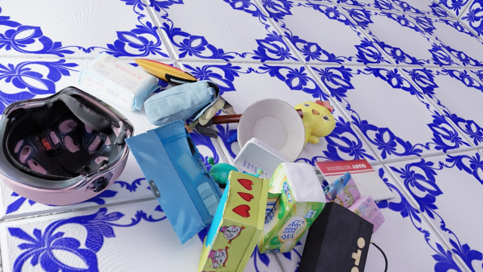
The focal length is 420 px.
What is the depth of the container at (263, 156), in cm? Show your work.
Edges: (240, 150), (274, 171)
Physical size: about 9.9 cm
Size in the image = sqrt((274 - 240)^2 + (171 - 150)^2) = 40 px
Depth = focal length * physical size / size in the image = 420 * 9.9 / 40 = 104.0 cm
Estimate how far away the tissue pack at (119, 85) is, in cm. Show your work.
Edges: (83, 67), (147, 98)
Physical size: about 18.3 cm
Size in the image = sqrt((147 - 83)^2 + (98 - 67)^2) = 71 px
Depth = focal length * physical size / size in the image = 420 * 18.3 / 71 = 108.3 cm
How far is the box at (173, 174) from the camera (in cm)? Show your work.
Edges: (151, 129), (205, 228)
Physical size: about 23.0 cm
Size in the image = sqrt((205 - 151)^2 + (228 - 129)^2) = 113 px
Depth = focal length * physical size / size in the image = 420 * 23.0 / 113 = 85.5 cm
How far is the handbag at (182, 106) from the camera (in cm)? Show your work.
Edges: (145, 114), (219, 96)
Physical size: about 18.8 cm
Size in the image = sqrt((219 - 145)^2 + (114 - 96)^2) = 76 px
Depth = focal length * physical size / size in the image = 420 * 18.8 / 76 = 103.9 cm
